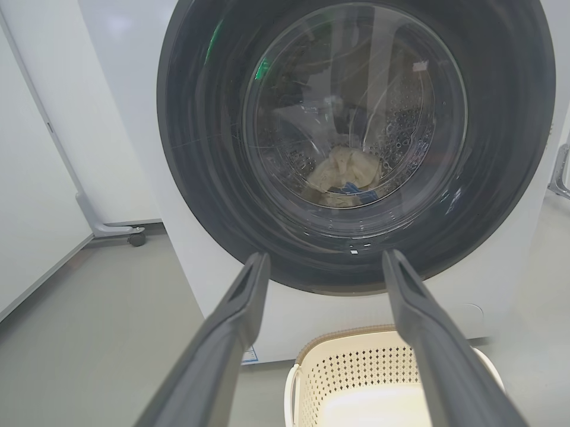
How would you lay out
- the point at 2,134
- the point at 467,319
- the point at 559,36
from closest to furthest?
the point at 559,36 → the point at 467,319 → the point at 2,134

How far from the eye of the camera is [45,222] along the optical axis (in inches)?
36.11

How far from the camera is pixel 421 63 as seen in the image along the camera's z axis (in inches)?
13.87

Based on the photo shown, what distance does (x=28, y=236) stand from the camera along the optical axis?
863 millimetres

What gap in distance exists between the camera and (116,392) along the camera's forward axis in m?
0.523

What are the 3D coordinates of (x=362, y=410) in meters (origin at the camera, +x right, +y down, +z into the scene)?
(0.136, 0.349, 0.477)

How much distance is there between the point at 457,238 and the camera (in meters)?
0.394

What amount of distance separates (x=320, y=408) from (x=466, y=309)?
1.040ft

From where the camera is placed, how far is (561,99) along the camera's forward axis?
1.023ft

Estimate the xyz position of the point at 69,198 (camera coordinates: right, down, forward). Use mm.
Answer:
(-699, -47, 1012)

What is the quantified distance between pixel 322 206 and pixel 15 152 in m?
0.887

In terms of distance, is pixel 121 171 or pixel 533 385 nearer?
pixel 533 385

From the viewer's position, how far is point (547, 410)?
0.451m

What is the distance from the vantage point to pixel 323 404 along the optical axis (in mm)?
491

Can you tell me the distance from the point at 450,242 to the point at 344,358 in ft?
0.906

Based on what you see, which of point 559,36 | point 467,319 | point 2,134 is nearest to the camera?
point 559,36

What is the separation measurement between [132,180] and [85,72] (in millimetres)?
328

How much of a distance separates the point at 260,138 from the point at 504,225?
38.6 cm

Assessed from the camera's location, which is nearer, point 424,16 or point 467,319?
point 424,16

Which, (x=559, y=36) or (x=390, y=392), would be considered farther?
(x=390, y=392)

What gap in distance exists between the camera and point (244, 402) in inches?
19.71

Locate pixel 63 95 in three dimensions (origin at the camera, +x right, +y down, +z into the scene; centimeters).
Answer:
(-64.2, -34.5, 90.5)

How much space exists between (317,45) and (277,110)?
9.2 centimetres
